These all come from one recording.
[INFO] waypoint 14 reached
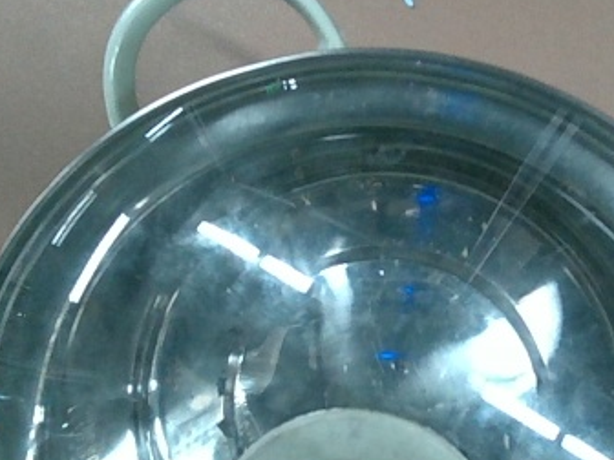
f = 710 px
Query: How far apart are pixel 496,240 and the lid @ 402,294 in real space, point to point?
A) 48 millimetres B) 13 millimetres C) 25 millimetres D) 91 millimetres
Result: A
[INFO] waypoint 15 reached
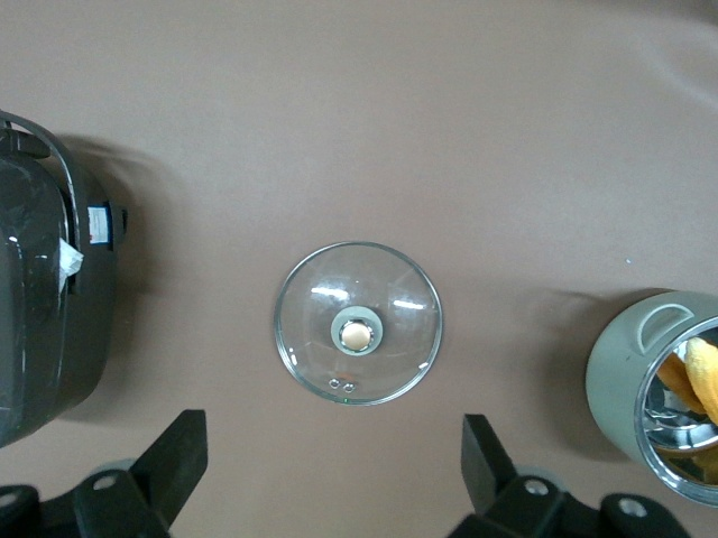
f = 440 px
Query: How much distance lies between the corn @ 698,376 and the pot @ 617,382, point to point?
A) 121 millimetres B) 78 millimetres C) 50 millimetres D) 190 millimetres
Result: A
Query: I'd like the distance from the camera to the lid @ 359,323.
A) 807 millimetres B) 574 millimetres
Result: B
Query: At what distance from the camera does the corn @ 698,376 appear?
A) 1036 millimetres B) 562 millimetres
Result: B
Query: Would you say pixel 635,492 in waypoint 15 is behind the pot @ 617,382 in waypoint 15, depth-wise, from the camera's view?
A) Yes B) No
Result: A
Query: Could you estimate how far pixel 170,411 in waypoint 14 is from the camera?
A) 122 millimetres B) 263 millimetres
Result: B
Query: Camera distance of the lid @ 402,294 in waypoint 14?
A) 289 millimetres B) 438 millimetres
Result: A
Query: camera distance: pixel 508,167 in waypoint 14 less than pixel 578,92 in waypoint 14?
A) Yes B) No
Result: A
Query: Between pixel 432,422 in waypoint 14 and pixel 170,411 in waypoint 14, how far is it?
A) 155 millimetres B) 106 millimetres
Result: B
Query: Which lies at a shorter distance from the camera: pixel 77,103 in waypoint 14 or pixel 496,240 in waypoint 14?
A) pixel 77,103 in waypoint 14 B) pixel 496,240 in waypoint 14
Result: B
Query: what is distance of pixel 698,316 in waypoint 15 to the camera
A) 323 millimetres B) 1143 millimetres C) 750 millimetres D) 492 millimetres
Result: D
